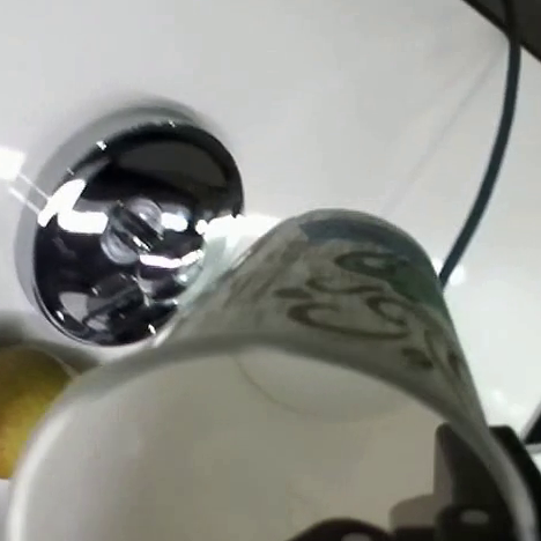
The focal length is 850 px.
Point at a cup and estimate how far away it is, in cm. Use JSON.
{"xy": [243, 435], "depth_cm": 21.5}
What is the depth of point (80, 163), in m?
0.396
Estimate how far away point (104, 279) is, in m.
0.436
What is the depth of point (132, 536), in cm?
18.0
